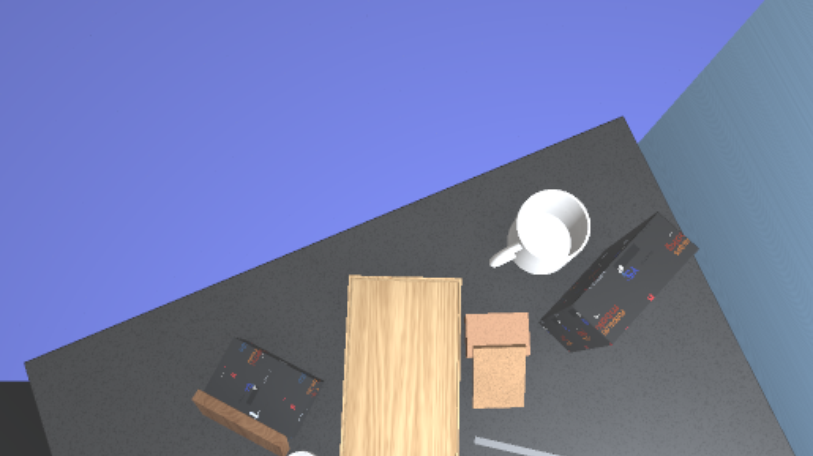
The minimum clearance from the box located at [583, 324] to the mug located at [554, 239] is 1.0 inches.
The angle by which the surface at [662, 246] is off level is 0 degrees.
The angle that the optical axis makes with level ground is 79 degrees.
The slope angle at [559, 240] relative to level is 0 degrees.
